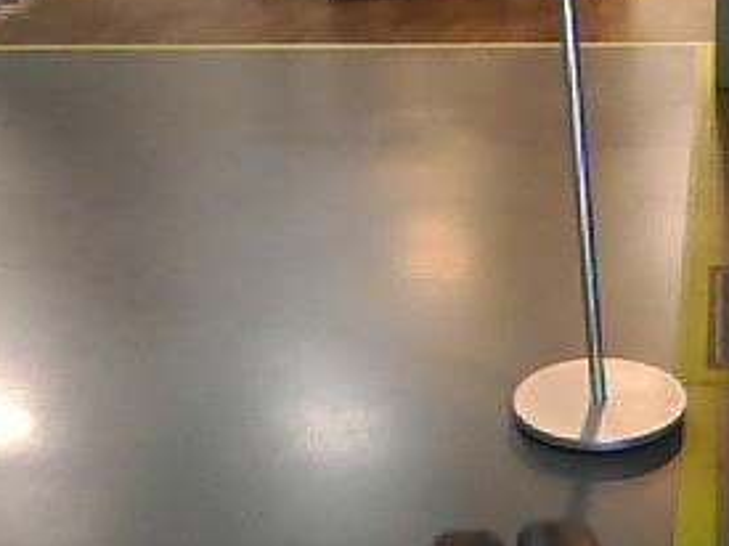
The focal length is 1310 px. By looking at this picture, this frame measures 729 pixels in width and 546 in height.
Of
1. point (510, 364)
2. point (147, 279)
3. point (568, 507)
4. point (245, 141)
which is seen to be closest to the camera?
point (568, 507)

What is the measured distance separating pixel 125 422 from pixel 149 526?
1.088 feet

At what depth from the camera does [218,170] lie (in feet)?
11.237

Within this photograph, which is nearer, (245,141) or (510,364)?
(510,364)

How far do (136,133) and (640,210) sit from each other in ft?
5.326

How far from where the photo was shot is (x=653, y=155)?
319.9cm

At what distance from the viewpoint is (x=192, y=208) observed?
316.5 cm

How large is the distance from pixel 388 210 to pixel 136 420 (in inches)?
39.23

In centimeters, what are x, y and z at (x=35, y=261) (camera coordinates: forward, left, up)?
(293.8, 70.5, 2.5)

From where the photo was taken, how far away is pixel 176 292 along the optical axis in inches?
104.92

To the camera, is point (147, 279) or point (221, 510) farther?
point (147, 279)

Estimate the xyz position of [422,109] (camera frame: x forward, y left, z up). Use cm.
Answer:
(376.0, -16.8, 46.8)

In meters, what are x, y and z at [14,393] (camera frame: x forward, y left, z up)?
(2.321, 0.592, -0.207)

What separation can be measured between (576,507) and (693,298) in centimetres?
74.2

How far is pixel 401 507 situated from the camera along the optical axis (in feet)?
6.006

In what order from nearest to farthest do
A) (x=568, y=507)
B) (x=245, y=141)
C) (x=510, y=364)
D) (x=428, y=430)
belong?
(x=568, y=507), (x=428, y=430), (x=510, y=364), (x=245, y=141)

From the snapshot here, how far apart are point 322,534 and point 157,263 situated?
1.170 metres

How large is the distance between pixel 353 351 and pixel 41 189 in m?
1.398

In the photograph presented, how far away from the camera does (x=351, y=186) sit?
10.483 feet

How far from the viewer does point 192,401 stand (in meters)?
2.210

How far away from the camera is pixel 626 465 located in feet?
6.112

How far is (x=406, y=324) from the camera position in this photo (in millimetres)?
2402
